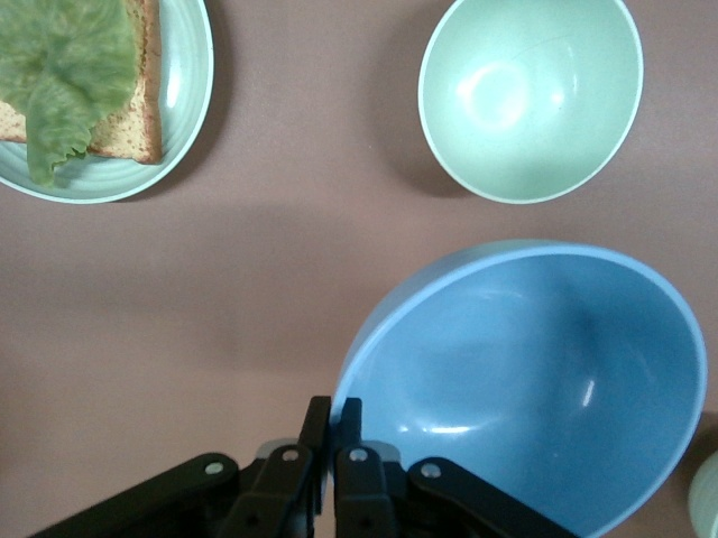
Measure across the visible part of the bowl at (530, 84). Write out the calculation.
Actual size ≈ 13.4 cm
Edge pixels: (419, 101), (638, 101)
Apparent size = 638 − 419 = 219 px
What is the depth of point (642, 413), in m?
0.160
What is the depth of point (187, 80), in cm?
29.6
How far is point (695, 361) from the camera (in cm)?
13.9
